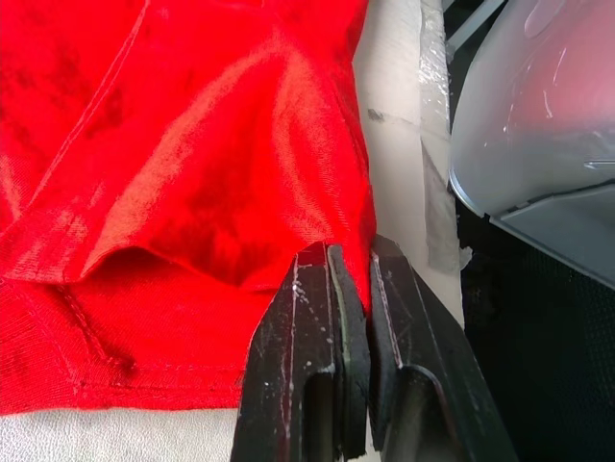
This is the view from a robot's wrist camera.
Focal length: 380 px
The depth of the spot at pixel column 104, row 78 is thirteen centimetres.
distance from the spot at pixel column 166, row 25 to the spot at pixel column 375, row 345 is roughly fifteen centimetres
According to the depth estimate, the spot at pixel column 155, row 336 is ten centimetres from the camera.
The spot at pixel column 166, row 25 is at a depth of fifteen centimetres.
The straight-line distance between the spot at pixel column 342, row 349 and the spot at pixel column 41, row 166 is eleven centimetres.
